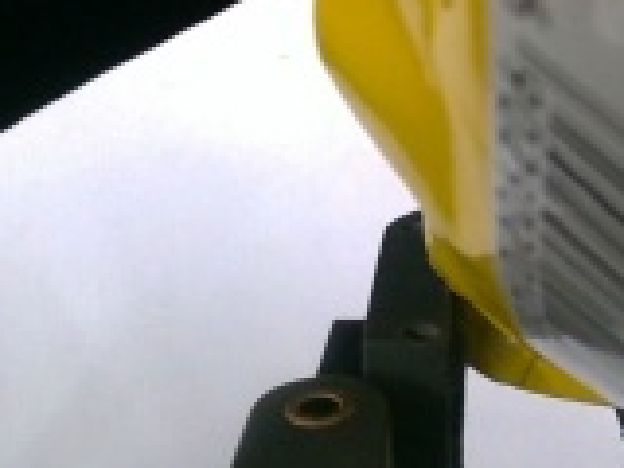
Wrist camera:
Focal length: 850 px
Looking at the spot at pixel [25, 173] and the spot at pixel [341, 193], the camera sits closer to the spot at pixel [341, 193].
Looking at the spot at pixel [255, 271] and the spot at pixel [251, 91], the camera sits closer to the spot at pixel [255, 271].
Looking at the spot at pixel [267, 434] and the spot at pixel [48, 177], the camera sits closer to the spot at pixel [267, 434].
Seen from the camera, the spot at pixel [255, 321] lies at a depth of 28.0 cm.
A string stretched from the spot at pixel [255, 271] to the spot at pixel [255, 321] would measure 2.1 cm.
